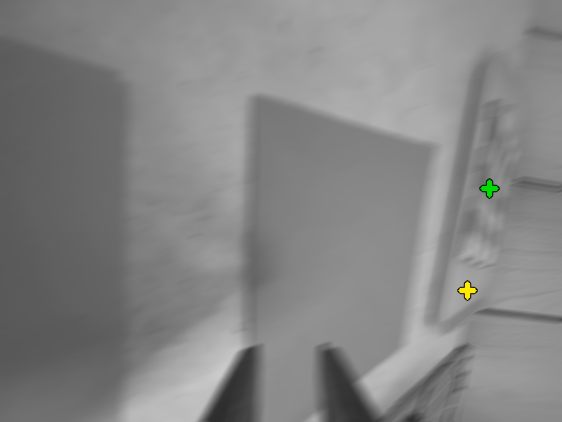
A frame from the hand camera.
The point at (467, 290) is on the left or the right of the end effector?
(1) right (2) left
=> (1)
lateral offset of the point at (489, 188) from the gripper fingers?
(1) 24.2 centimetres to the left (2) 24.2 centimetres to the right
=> (2)
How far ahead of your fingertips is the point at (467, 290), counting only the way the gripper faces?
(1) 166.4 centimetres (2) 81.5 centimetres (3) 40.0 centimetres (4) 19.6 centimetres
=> (4)
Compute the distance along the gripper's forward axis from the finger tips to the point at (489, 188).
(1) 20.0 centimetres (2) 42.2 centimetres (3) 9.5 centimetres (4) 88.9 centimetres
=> (1)
